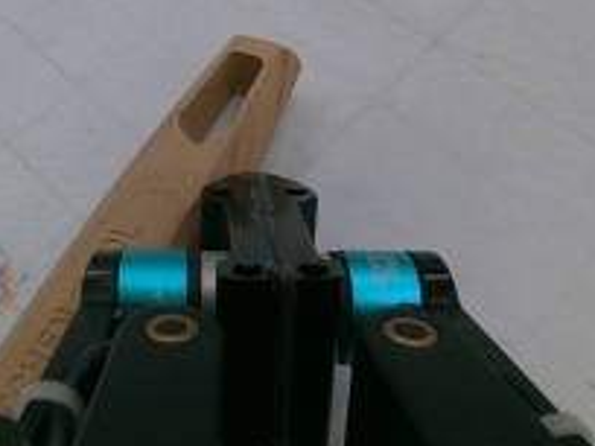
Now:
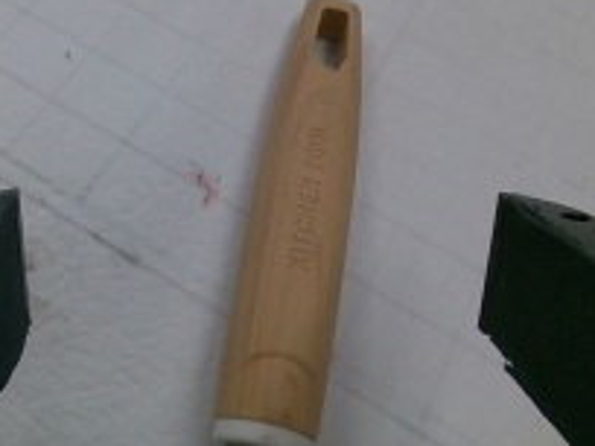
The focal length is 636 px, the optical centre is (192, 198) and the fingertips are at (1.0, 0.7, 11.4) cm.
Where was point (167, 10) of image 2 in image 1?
[55, 37]
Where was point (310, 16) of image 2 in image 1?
[216, 60]
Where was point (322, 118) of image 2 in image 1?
[137, 214]
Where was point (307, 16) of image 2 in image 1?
[215, 60]
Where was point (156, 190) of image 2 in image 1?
out of view
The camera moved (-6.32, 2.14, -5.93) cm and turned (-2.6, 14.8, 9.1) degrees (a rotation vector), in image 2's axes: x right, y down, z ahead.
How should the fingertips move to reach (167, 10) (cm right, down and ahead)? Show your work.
Match in image 1: (55, 37)
Lens distortion: small
With the camera's turn undone = (55, 37) rotated by (2.6, -14.8, -9.1) degrees = (-164, 28)
Parallax in x = -164 - 167 = -331 px
Pixels from centre = -164 - 192 = -356 px
Depth = (focal length * move right - pixels from centre * move ahead) / parallax = (636 * (-6.32) - (-356) * (-5.93)) / (-331) = (-4019.52 - 2111.08) / (-331) = -6130.6 / (-331) = 18.5 cm
Right of the camera = (x - centre x) * depth / focal length = (167 - 192) * 18.5 / 636 = -0.7 cm
Down from the camera = (y - centre y) * depth / focal length = (10 - 198) * 18.5 / 636 = -5.5 cm
Offset = (right, down, depth) - fingertips = (-0.7, -5.5, 18.5) - (1.0, 0.7, 11.4) = (-1.7, -6.2, 7.1) cm
Is that point where the fingertips would close? no
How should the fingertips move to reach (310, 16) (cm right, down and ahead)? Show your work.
Match in image 1: (216, 60)
Lens distortion: small
With the camera's turn undone = (216, 60) rotated by (2.6, -14.8, -9.1) degrees = (24, 36)
Parallax in x = 24 - 310 = -286 px
Pixels from centre = 24 - 192 = -168 px
Depth = (focal length * move right - pixels from centre * move ahead) / parallax = (636 * (-6.32) - (-168) * (-5.93)) / (-286) = (-4019.52 - 996.24) / (-286) = -5015.76 / (-286) = 17.5 cm
Right of the camera = (x - centre x) * depth / focal length = (310 - 192) * 17.5 / 636 = 3.2 cm
Down from the camera = (y - centre y) * depth / focal length = (16 - 198) * 17.5 / 636 = -5.0 cm
Offset = (right, down, depth) - fingertips = (3.2, -5.0, 17.5) - (1.0, 0.7, 11.4) = (2.2, -5.7, 6.1) cm
Is that point where the fingertips would close? no
